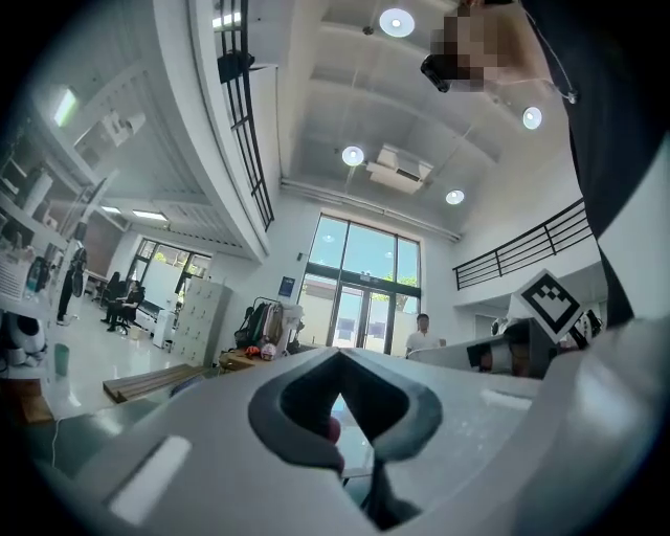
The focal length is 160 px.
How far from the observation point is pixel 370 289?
4.231 metres

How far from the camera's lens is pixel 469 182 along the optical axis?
370.9 centimetres

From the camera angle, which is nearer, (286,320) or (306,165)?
(286,320)

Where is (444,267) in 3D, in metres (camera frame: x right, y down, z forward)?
(3.464, -0.065, 4.531)

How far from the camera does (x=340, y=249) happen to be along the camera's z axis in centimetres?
441.1

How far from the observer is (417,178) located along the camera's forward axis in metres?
3.143

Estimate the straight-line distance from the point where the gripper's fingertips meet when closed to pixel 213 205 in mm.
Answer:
2594

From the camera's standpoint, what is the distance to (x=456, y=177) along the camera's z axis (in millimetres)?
3705

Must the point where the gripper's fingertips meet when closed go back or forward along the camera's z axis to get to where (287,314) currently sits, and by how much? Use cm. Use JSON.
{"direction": "forward", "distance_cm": 298.3}

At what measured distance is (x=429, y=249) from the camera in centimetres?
465.2

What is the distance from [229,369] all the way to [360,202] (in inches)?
184.82

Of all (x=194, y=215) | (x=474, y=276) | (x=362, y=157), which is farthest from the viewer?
(x=474, y=276)

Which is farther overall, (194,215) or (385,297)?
(385,297)

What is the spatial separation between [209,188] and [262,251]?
207.2cm

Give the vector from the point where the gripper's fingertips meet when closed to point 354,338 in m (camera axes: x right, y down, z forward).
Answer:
(0.426, 1.680, 3.639)

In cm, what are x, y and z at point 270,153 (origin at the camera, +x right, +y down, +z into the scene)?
(-147.0, -258.1, 288.9)

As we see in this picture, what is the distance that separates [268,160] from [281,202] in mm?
1395

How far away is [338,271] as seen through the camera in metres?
4.169

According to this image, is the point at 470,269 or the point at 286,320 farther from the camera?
the point at 470,269

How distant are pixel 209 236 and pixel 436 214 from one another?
6.958 metres

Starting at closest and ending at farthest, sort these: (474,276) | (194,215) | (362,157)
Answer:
(194,215), (362,157), (474,276)

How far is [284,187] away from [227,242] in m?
2.164

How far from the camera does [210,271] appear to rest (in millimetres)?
3265

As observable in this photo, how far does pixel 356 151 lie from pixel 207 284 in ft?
14.534

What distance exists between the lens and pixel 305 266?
3803mm

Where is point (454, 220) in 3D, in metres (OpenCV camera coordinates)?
(4.239, -1.772, 4.784)

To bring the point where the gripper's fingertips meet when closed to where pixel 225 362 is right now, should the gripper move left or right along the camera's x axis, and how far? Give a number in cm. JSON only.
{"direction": "left", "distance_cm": 149.3}
